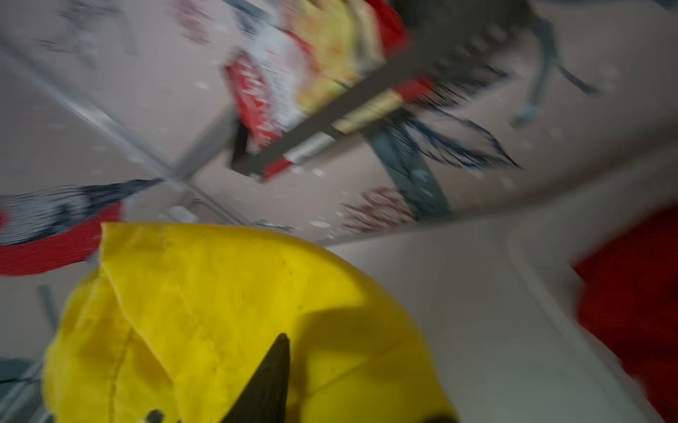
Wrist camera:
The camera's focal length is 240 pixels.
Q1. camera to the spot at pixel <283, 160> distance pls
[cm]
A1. The spot at pixel <283, 160> sits about 34.7 cm away.

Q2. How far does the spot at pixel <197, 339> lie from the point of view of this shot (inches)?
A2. I'd say 5.2 in.

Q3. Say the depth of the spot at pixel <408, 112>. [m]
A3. I'd estimate 0.420 m.

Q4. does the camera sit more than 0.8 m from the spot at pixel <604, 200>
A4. No.

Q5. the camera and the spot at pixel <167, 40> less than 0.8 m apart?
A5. Yes.

